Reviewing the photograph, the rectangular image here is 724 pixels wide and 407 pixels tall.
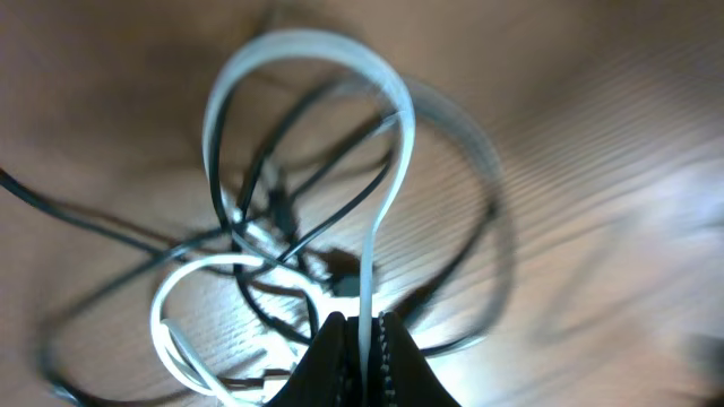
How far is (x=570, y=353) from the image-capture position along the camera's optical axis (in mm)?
262

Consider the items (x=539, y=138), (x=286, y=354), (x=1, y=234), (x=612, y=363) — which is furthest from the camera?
(x=612, y=363)

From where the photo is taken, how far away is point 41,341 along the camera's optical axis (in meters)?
0.16

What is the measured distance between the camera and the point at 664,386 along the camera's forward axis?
29.9 cm

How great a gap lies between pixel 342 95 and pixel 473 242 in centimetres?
11.7

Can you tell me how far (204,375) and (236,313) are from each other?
35mm

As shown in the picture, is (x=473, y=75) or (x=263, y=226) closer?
(x=263, y=226)

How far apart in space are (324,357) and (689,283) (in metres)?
0.35

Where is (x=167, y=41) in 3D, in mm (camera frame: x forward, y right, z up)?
(164, -88, 73)

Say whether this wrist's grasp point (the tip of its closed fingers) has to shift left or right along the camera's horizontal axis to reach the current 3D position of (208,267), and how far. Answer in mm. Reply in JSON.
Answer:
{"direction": "left", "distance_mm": 76}

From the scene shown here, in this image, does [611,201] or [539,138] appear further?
[611,201]

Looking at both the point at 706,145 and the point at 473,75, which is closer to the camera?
the point at 473,75

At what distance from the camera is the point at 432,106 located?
0.21 metres

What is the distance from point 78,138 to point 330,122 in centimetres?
11.2

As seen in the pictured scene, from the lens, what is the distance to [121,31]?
158mm

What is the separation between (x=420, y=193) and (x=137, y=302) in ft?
0.51

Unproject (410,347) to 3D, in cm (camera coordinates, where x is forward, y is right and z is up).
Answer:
(7.3, 0.9, -2.9)

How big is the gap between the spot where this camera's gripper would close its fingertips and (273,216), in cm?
10.6

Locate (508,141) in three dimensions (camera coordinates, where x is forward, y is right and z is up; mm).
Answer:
(225, 88, 38)

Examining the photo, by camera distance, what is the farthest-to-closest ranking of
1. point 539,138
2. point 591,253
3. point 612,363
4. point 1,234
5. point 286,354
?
point 612,363
point 591,253
point 539,138
point 286,354
point 1,234

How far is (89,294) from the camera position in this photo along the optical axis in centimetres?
16.6

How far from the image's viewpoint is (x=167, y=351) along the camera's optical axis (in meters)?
0.18

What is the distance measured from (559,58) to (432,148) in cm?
10.5

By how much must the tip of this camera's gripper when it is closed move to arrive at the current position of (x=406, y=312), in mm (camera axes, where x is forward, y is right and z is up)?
(122, 26, -30)

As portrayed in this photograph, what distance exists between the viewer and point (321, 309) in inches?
7.92

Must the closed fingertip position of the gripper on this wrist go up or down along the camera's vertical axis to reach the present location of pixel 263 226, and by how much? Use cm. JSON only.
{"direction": "up", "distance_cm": 2.2}

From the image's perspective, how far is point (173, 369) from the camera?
0.594ft
